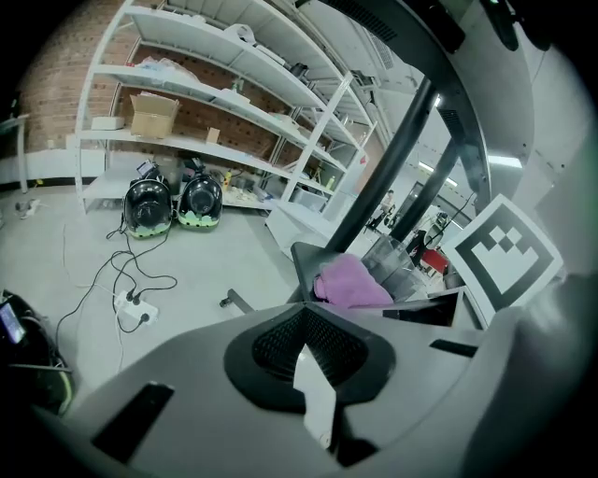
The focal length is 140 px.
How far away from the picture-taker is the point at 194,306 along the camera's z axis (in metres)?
0.56

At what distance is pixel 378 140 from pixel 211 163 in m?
4.19

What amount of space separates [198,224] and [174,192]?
0.35 metres

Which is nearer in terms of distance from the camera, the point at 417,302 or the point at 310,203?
the point at 417,302

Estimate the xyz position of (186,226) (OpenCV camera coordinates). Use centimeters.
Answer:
(-85.2, -6.9, 88.0)

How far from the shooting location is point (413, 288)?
0.19 meters

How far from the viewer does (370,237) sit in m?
3.58

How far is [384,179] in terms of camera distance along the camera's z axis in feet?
0.85

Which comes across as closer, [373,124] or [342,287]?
[342,287]

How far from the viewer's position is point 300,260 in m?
0.23

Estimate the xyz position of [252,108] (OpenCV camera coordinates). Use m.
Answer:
(-0.374, -0.987, 0.841)

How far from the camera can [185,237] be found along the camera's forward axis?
0.87m

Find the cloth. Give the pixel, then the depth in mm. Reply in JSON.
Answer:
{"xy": [350, 280], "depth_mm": 172}

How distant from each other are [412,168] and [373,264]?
20.629 ft

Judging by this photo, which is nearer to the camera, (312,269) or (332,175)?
(312,269)

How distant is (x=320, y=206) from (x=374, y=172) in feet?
6.82

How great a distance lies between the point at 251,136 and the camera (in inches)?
59.92

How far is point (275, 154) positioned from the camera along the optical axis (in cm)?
181.6
